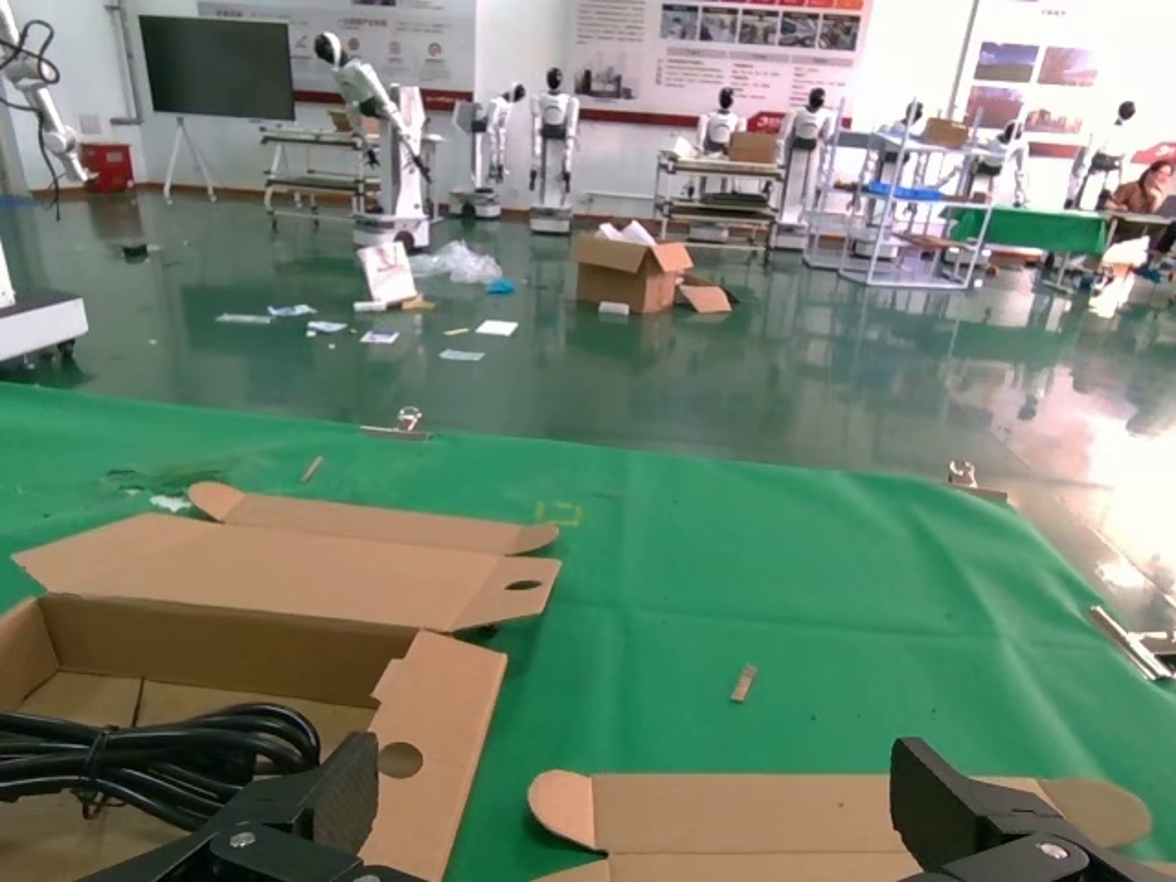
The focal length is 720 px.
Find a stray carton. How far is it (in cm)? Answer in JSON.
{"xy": [631, 274], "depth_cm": 405.5}
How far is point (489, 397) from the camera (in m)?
2.943
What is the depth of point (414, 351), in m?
3.352
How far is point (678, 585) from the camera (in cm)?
53.9
